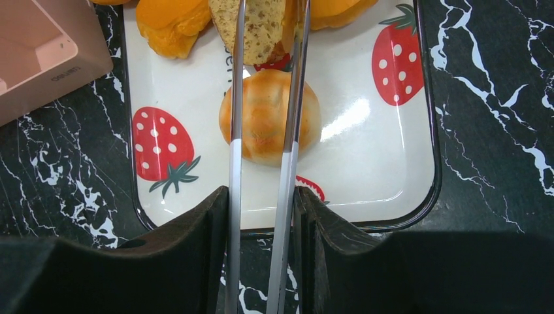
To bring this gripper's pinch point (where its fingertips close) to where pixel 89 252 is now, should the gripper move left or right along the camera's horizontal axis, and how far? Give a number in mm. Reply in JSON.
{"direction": "left", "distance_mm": 18}

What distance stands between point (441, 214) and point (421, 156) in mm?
50

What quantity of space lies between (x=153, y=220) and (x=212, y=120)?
107 mm

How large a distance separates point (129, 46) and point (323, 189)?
0.231 metres

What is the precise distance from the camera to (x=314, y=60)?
0.247 meters

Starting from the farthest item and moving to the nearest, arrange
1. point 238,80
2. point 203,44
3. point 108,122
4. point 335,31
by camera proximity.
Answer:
point 108,122
point 203,44
point 335,31
point 238,80

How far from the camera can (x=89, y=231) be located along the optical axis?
11.36 inches

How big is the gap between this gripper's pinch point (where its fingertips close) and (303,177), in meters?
0.102

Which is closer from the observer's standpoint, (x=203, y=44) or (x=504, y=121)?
(x=504, y=121)

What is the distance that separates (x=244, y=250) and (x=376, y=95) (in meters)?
0.178

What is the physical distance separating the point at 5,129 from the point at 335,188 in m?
0.361

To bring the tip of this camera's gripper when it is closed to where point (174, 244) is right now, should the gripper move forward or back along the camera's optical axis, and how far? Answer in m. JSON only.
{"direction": "back", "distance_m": 0.078}

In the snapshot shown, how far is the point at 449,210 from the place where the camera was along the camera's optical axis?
22.8 centimetres

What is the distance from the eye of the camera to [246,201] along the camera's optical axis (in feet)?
0.835

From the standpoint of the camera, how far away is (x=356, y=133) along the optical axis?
0.239m

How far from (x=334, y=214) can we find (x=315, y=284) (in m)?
0.025

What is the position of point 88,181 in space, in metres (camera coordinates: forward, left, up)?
(0.290, 0.195, -0.022)

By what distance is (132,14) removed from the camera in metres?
0.268

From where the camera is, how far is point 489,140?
0.223 m

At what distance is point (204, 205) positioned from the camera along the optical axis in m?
0.112

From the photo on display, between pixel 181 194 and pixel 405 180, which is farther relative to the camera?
pixel 181 194

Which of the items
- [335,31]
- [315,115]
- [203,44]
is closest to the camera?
[315,115]

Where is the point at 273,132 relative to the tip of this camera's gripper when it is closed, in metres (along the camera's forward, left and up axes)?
(0.057, -0.005, 0.037)

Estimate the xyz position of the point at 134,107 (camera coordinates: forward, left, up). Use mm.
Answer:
(267, 136, 50)

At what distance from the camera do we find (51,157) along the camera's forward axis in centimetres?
29.8

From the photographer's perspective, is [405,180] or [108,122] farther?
[108,122]

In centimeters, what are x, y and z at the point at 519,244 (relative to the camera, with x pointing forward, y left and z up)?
(3.4, -2.9, -1.0)
